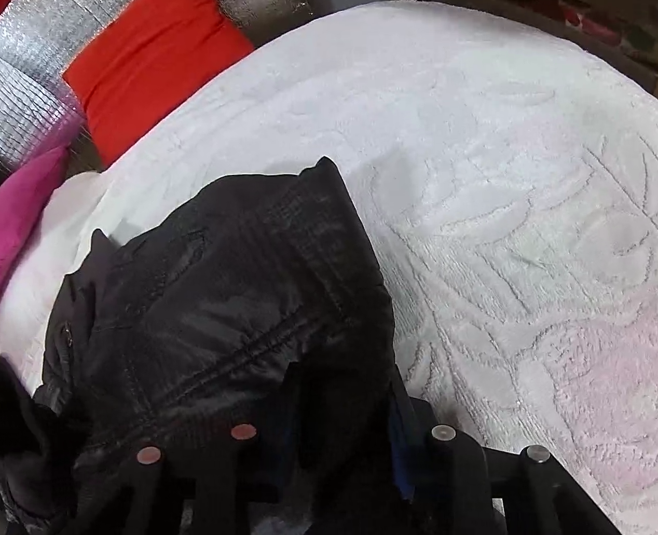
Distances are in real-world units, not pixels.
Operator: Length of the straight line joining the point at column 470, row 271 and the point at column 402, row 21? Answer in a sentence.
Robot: Measured in 3D, the distance from the point at column 470, row 271 to the point at column 402, row 21 is 13 inches.
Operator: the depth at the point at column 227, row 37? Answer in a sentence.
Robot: The point at column 227, row 37 appears at a camera distance of 19 inches.
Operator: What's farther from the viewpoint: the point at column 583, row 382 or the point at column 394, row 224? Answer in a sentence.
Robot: Ranking the point at column 583, row 382 and the point at column 394, row 224 by depth, the farther comes out as the point at column 394, row 224.
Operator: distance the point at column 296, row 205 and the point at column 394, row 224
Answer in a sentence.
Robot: The vector from the point at column 296, row 205 to the point at column 394, row 224 has a length of 2 inches.
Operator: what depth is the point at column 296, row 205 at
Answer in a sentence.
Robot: The depth at the point at column 296, row 205 is 6 inches.
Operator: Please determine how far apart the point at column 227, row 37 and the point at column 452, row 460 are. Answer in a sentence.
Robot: Taking depth into account, the point at column 227, row 37 and the point at column 452, row 460 are 28 inches apart.
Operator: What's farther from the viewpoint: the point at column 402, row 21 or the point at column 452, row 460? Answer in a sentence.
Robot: Comparing the point at column 402, row 21 with the point at column 452, row 460, the object at greater depth is the point at column 402, row 21.
